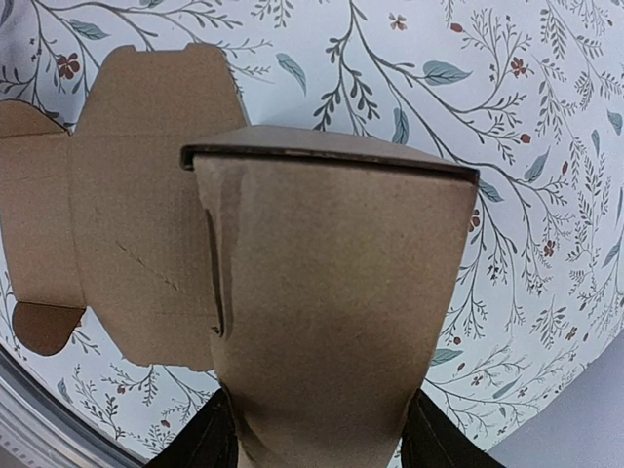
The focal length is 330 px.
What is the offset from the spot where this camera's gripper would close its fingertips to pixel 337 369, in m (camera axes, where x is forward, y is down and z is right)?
(-0.018, -0.020, 0.005)

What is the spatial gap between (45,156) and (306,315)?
0.562ft

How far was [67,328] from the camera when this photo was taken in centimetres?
15.1

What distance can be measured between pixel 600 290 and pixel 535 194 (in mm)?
168

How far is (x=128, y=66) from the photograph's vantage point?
0.14 metres

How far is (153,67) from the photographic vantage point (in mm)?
138

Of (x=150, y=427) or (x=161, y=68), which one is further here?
(x=150, y=427)

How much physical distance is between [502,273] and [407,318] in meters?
0.18

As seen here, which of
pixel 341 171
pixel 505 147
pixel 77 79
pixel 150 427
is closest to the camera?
pixel 341 171

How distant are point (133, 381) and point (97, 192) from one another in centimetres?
13.2

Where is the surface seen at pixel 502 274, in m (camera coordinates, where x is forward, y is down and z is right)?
(0.212, 0.030, 0.136)

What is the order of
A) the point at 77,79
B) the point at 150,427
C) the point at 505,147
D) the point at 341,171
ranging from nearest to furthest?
the point at 341,171 → the point at 77,79 → the point at 505,147 → the point at 150,427

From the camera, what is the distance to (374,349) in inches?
2.89

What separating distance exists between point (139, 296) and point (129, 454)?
191 mm

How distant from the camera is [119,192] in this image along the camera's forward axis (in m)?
0.15

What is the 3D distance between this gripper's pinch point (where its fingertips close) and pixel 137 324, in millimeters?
138

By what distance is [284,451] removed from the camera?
87 millimetres

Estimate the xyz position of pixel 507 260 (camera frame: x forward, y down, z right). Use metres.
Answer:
(0.209, 0.020, 0.138)

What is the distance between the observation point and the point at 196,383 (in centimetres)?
19.9

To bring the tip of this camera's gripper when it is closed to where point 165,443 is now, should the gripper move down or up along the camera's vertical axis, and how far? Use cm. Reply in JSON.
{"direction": "down", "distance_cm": 11.9}

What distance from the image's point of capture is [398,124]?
168 millimetres

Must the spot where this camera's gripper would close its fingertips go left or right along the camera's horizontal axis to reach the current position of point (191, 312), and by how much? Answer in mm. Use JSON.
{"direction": "left", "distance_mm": 72}

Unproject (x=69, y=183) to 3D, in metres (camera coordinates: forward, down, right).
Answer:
(0.146, -0.026, -0.132)

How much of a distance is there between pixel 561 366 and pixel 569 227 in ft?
0.57

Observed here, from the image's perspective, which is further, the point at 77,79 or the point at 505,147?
the point at 505,147

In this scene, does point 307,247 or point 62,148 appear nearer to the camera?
point 307,247

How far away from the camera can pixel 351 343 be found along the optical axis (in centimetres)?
7.3
